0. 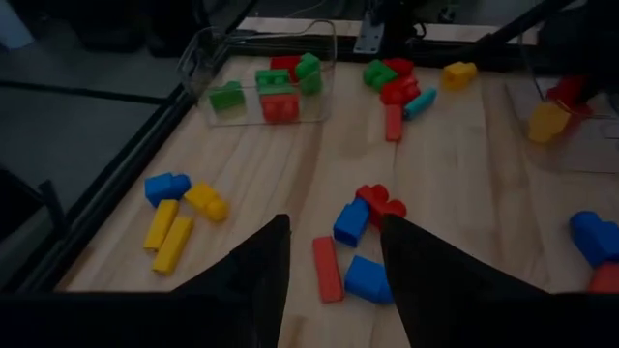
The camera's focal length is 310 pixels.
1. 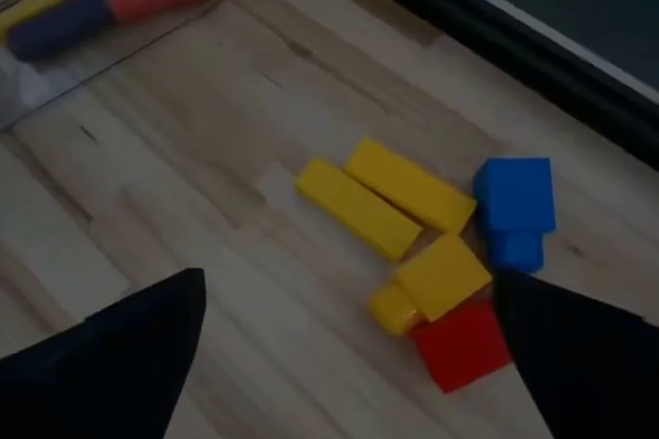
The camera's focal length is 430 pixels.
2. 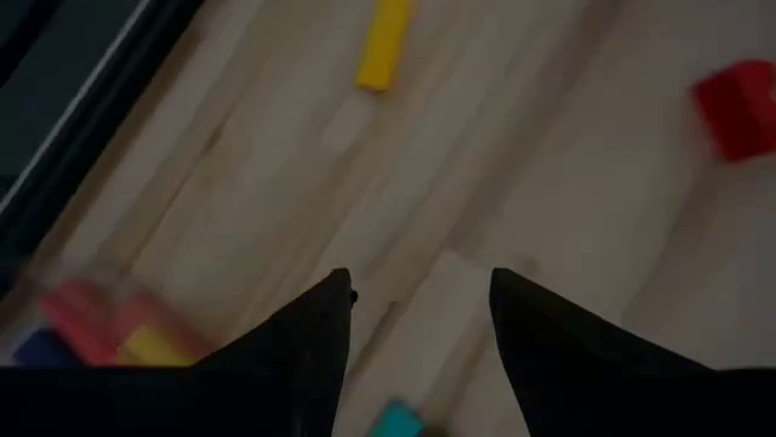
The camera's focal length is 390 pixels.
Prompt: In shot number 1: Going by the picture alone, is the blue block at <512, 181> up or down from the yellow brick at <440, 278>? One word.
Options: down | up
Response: up

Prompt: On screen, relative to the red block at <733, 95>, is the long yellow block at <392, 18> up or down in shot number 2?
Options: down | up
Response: up

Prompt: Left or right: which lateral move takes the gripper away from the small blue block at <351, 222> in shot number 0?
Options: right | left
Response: left

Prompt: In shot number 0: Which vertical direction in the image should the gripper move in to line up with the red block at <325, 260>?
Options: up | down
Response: down

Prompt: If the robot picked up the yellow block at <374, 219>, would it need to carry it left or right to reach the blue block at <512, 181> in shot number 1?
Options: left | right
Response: right

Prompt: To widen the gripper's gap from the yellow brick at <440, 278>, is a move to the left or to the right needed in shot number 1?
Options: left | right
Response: left

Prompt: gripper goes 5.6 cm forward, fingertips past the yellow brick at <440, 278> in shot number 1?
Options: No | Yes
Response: No

